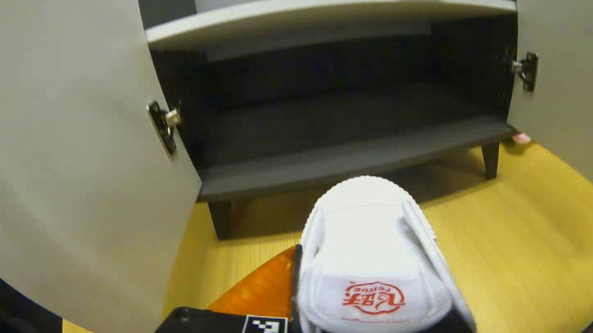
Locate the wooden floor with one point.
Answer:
(534, 249)

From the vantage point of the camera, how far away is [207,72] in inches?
17.88

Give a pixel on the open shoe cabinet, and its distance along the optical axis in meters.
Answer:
(337, 167), 0.302 meters

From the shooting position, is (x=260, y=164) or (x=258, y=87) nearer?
(x=260, y=164)

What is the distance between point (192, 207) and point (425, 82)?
0.505 meters

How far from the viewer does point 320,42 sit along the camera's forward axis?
0.451 meters

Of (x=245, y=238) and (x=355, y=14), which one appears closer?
(x=355, y=14)

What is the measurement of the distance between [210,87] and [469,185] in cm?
51.5

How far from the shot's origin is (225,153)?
14.50 inches

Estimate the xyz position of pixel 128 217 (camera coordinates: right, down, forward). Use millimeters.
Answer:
(-129, 48, 168)

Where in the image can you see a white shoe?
(369, 256)

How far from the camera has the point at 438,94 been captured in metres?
0.416

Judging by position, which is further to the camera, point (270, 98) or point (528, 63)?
point (270, 98)

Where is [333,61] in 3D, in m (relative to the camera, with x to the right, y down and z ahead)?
(0.072, -0.235, 0.476)

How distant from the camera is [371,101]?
0.440m

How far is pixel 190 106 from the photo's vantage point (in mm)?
337

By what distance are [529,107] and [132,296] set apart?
1.602ft

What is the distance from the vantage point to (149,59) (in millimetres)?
212

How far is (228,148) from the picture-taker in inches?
14.97

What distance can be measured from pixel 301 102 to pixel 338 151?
196mm
